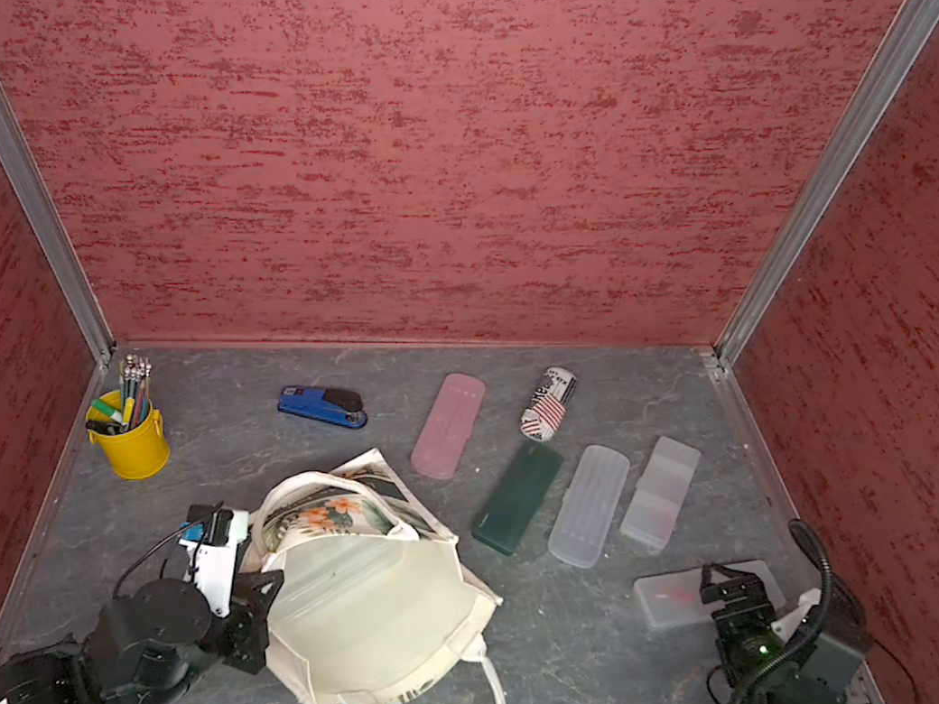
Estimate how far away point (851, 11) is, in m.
0.821
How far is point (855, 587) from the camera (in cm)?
93.3
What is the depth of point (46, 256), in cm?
107.1
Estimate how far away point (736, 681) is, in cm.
76.6
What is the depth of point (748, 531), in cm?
99.7
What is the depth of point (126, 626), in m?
0.441
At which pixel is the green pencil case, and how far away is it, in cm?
(520, 495), 103.3 cm
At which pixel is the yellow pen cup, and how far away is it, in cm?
(124, 419), 98.6 cm
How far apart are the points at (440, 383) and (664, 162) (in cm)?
49.1
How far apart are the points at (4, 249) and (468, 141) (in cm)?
69.4
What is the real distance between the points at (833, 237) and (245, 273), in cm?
93.6
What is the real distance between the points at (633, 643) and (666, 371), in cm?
53.0
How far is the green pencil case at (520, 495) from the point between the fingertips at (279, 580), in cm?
48.9
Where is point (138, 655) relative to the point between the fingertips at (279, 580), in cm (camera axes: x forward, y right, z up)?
-21.8, -6.0, 0.6
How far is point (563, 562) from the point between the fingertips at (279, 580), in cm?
47.5
